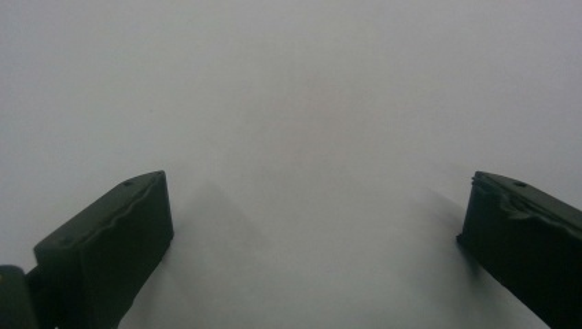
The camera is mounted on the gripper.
(1) Work out which of point column 391, row 203 and point column 482, row 195 is closer to the camera.
Solution: point column 482, row 195
(2) Does point column 357, row 184 sit beyond the 20 centimetres mark from the camera? True or false?
Solution: False
(3) Which has the lower depth value, point column 357, row 192 or point column 151, row 225?
Solution: point column 151, row 225
(4) Camera-to-point column 422, row 266 range, in centimeters? Digits only.
Solution: 9.0
(5) I need to know if point column 356, row 136 is closer than 5 centimetres to the camera. True or false?
Solution: False
(6) how far point column 356, row 136 from point column 391, row 203
Report lengths in centimeters. Digits only.
Solution: 2.8
